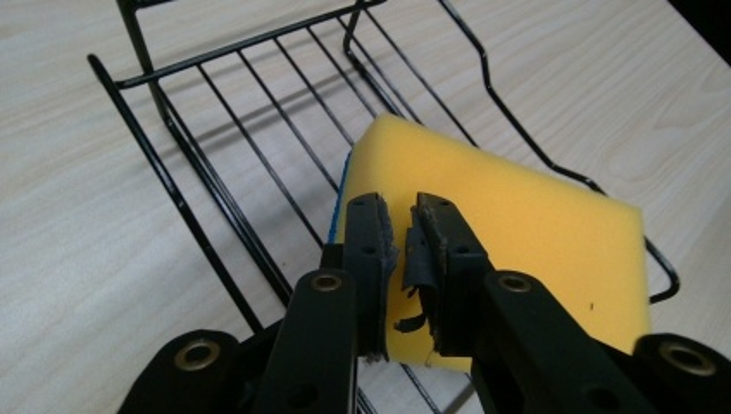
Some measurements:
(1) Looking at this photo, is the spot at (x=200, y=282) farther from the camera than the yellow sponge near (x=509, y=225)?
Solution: Yep.
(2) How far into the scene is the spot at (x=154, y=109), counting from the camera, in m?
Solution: 0.173
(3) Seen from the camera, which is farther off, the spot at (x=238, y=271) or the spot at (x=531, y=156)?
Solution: spot at (x=531, y=156)
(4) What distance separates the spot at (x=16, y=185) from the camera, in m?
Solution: 0.147
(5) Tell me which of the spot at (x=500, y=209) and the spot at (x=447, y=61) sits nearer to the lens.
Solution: spot at (x=500, y=209)
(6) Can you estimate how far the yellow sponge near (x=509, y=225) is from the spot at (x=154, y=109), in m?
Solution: 0.163
